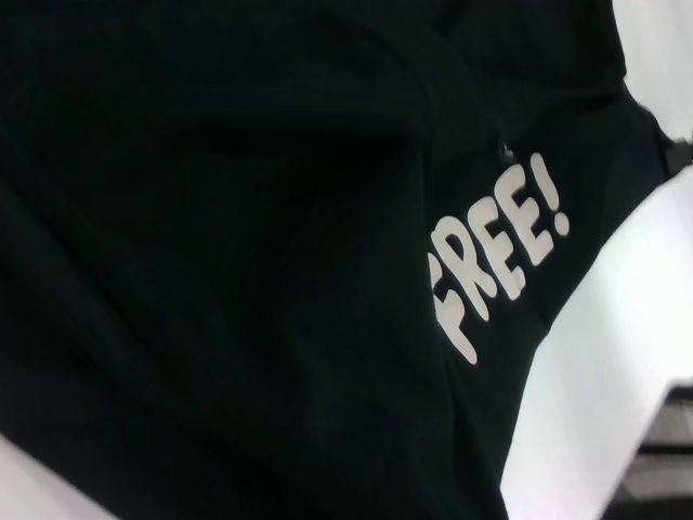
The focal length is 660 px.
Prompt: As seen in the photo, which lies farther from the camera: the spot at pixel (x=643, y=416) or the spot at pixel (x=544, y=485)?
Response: the spot at pixel (x=643, y=416)

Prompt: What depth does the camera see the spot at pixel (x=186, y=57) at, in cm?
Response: around 22.6 centimeters

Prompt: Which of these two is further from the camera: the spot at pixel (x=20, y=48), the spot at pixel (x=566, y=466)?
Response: the spot at pixel (x=566, y=466)

